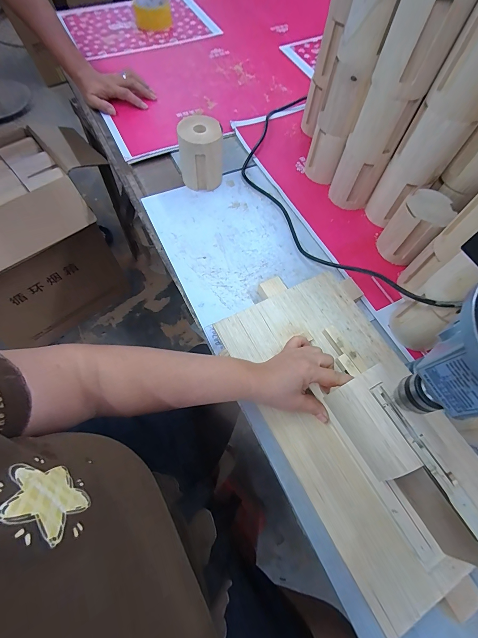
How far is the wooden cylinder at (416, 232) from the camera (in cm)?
49.5
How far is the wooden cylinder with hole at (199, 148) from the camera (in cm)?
55.3
